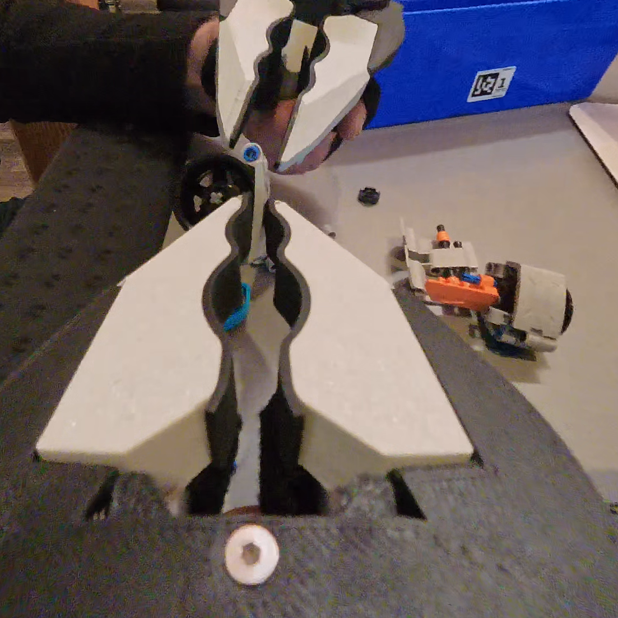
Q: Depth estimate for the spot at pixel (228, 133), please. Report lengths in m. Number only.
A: 0.157
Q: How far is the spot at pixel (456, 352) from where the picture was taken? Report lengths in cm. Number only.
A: 8.5
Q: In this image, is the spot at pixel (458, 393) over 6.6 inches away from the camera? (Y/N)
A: N
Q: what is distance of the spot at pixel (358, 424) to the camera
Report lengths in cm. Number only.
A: 7.2
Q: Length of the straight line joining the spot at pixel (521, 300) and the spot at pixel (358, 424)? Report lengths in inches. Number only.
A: 7.8
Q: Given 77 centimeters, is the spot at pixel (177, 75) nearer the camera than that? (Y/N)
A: Y
